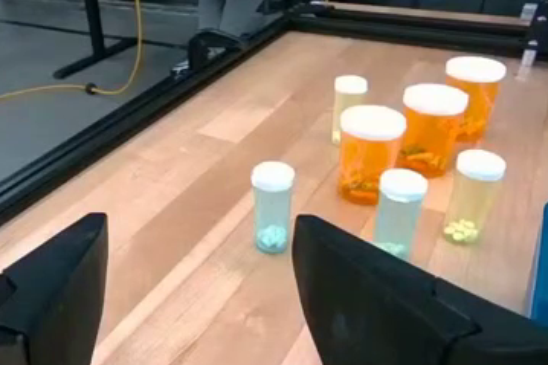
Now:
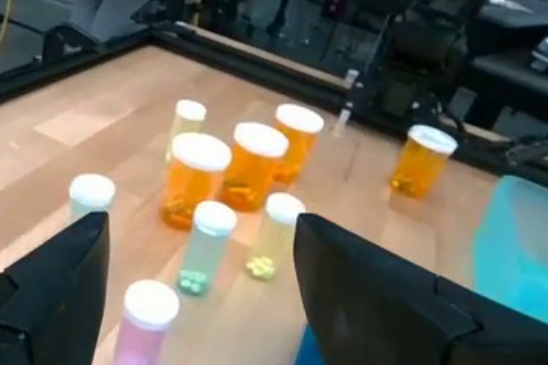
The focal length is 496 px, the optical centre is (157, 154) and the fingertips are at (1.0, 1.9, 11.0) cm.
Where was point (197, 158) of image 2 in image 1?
[369, 129]
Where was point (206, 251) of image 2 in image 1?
[397, 221]
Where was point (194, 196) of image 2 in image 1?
[373, 168]
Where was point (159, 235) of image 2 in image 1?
[343, 213]
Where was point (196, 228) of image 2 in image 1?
[384, 198]
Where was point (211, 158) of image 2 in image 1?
[384, 127]
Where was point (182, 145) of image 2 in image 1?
[350, 120]
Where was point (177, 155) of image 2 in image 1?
[347, 130]
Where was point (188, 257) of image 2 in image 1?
[378, 230]
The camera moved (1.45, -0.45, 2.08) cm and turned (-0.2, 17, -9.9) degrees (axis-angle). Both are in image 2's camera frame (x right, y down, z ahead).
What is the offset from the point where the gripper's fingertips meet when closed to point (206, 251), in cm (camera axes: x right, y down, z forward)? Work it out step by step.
Same point in image 1: (397, 221)
Lens distortion: small, but there's too little parallax to triangulate reliably
Depth ≈ 30.7 cm
Right of the camera = (x − centre x) × depth ÷ focal length = (206 − 157) × 30.7 ÷ 496 = 3.0 cm
Down from the camera = (y − centre y) × depth ÷ focal length = (251 − 154) × 30.7 ÷ 496 = 6.0 cm
Offset = (right, down, depth) − fingertips = (3.0, 6.0, 30.7) − (1.0, 1.9, 11.0) = (2.0, 4.1, 19.7) cm
Between the fingers? no
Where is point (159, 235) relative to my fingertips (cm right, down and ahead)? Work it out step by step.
Same point in image 1: (343, 213)
Lens distortion: small
Without the rotation = (343, 213) rotated by (0.2, -17, 9.9) degrees = (177, 225)
Parallax in x = 177 − 159 = 18 px
Pixels from centre = 177 − 157 = 20 px
Depth = (focal length × move right − pixels from centre × move ahead) ÷ parallax = (496 × 1.45 − 20 × 2.08) ÷ 18 = (719.2 − 41.6) ÷ 18 = 677.6 ÷ 18 = 37.6 cm
Right of the camera = (x − centre x) × depth ÷ focal length = (159 − 157) × 37.6 ÷ 496 = 0.2 cm
Down from the camera = (y − centre y) × depth ÷ focal length = (235 − 154) × 37.6 ÷ 496 = 6.1 cm
Offset = (right, down, depth) − fingertips = (0.2, 6.1, 37.6) − (1.0, 1.9, 11.0) = (-0.8, 4.2, 26.6) cm
Between the fingers? no
